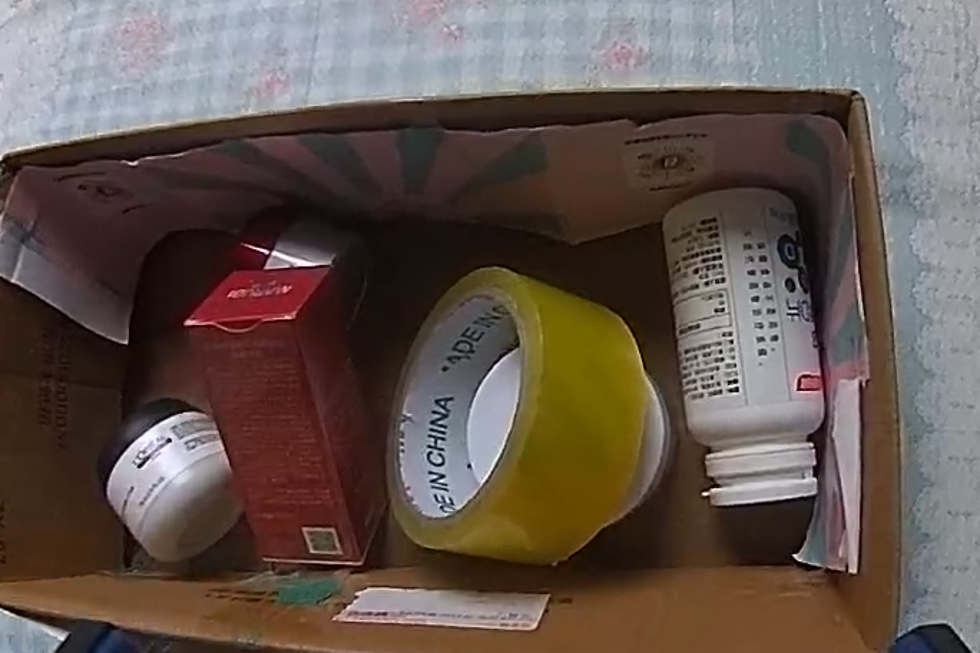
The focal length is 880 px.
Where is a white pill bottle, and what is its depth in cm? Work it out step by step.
Position in the image: (748, 338)
Opposite edges: (729, 190), (766, 502)
Span in pixels = sqrt((766 - 729)^2 + (502 - 190)^2) = 314 px
True span ≈ 10.6 cm
Depth = focal length * true span / span in pixels = 880 * 10.6 / 314 = 29.7 cm
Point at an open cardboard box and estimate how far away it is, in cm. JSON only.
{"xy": [648, 625], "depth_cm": 25.7}
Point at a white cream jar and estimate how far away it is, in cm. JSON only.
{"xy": [166, 481], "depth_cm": 31.3}
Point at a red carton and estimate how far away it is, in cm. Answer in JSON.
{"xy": [282, 408], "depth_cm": 28.8}
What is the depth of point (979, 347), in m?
0.307
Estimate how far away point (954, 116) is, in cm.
31.5
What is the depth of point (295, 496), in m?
0.306
